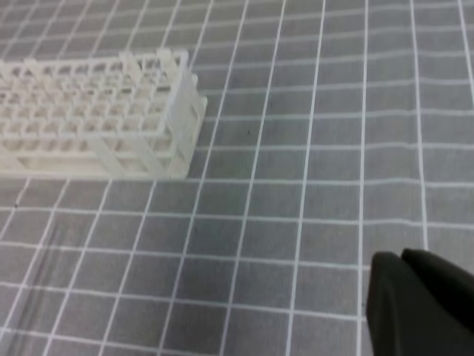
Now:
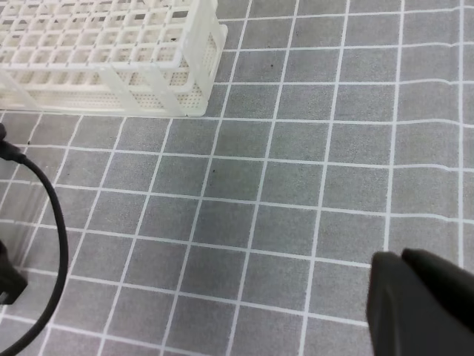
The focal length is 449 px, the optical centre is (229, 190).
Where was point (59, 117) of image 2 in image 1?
[47, 182]
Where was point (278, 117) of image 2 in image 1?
[255, 178]
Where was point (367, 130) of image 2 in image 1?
[337, 190]
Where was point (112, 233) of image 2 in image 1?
[96, 292]
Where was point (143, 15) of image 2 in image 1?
[130, 90]
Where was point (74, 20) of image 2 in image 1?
[65, 94]
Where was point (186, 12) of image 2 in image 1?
[169, 87]
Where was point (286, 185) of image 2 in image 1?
[264, 242]
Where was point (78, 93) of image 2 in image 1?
[66, 158]
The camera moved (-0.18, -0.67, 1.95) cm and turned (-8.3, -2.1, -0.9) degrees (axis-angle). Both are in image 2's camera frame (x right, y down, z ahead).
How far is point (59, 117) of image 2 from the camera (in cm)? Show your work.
In image 1: (47, 182)
Lens distortion: small
Corrected for the turn = (47, 182) rotated by (8.3, 2.1, 0.9) degrees = (64, 114)
Parallax in x = 64 − 59 = 5 px, too small to triangulate
Estimated depth ≈ 43.6 cm
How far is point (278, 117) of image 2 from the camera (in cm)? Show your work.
In image 1: (255, 178)
Lens distortion: small
Corrected for the turn = (255, 178) rotated by (8.3, 2.1, 0.9) degrees = (273, 113)
Parallax in x = 273 − 278 = -5 px, too small to triangulate
Estimated depth ≈ 37.2 cm
